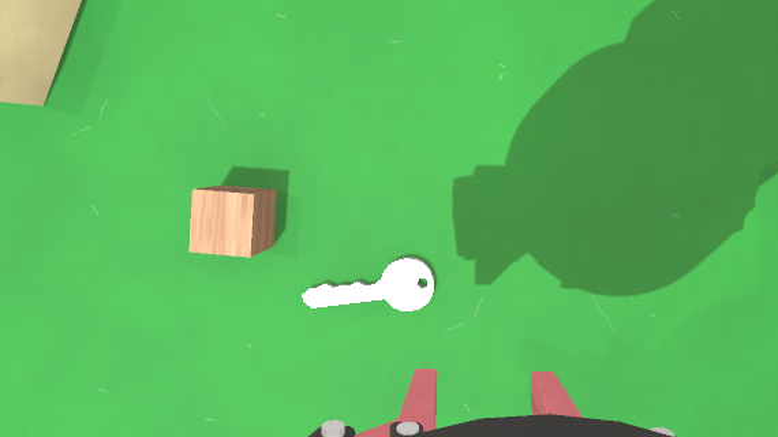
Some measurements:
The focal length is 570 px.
In the gripper's own frame, what is the left/right and up/down move toward the block at column 232, row 220 in cm? A rough figure will do. Don't use digits. -> Left eight centimetres and up four centimetres
Would the hand remain short of the key following a 10 centimetres forward move along its axis? Return a boolean. -> False
Range to the block at column 232, row 220 in cm? A rough figure will do. Don't use digits. -> Nineteen centimetres
